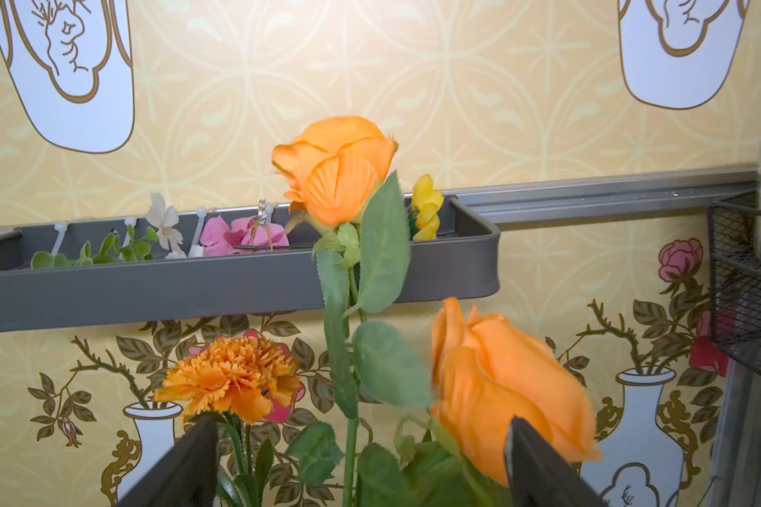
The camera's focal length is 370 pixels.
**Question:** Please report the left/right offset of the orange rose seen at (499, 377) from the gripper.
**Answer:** Right: 50 mm

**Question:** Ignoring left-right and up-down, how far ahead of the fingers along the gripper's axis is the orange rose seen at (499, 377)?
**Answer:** Approximately 32 mm

